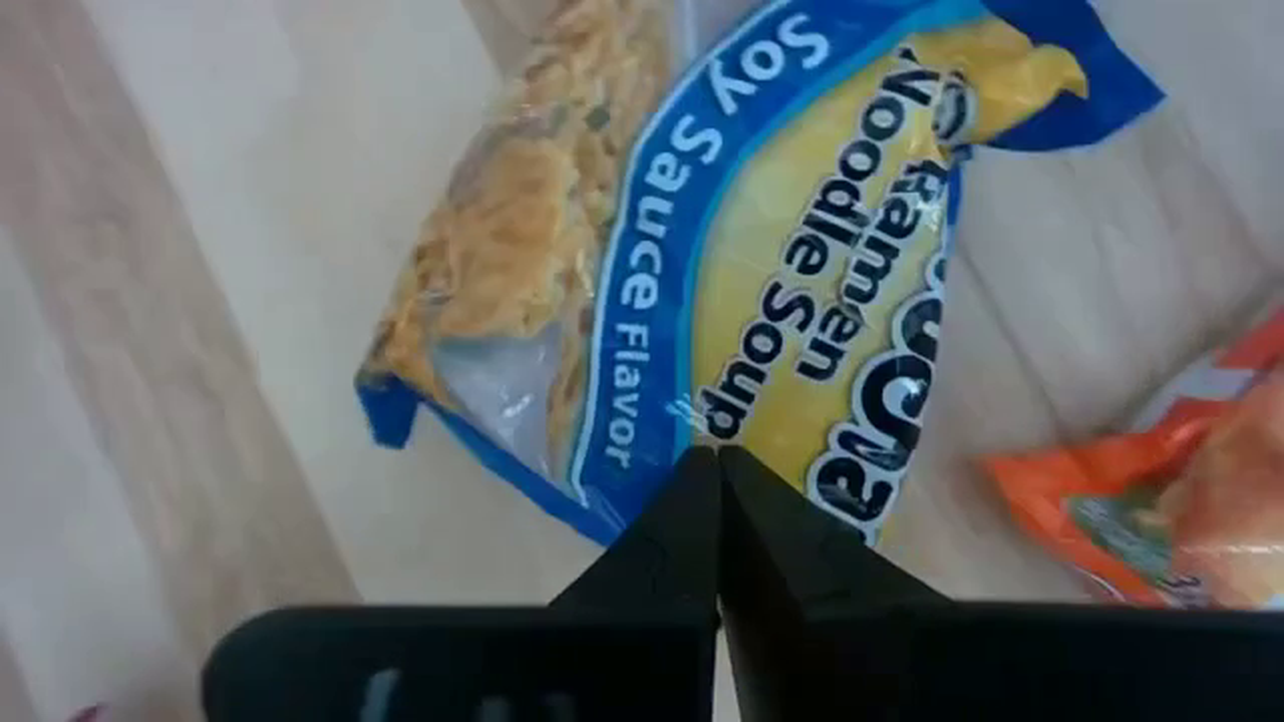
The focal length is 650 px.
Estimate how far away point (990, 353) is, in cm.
14.5
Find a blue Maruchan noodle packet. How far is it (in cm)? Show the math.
Pixel: (671, 289)
Endpoints: (511, 84), (935, 348)
Span in pixels = √((935 − 511)² + (348 − 84)²) = 499 px
Real span ≈ 9.2 cm
Depth = focal length × real span / span in pixels = 650 × 9.2 / 499 = 12.0 cm
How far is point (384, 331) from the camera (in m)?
0.122
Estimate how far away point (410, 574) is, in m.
0.156
